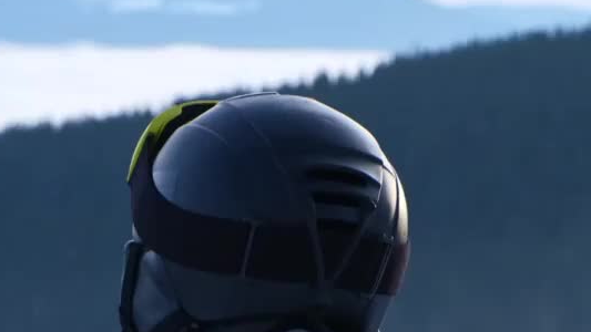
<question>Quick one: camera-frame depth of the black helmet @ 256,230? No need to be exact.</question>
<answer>2.2 m, roughly.</answer>
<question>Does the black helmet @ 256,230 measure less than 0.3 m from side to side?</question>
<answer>yep</answer>
